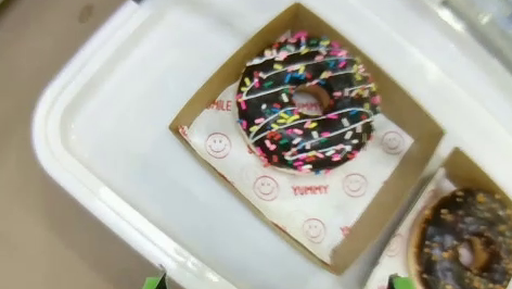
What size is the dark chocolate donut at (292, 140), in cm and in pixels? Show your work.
True size ≈ 8.8 cm
Opposite edges: (274, 43), (339, 165)
Size in the image = √((339 - 274)² + (165 - 43)²) = 138 px
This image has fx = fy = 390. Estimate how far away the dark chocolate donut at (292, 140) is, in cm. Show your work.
Distance from the camera = focal length · true size / size in the image = 390 · 8.8 / 138 = 24.9 cm
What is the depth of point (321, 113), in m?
0.252
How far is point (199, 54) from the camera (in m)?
0.265
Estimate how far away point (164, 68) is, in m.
0.259
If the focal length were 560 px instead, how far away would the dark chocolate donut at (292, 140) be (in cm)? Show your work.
Distance from the camera = focal length · true size / size in the image = 560 · 8.8 / 138 = 35.7 cm
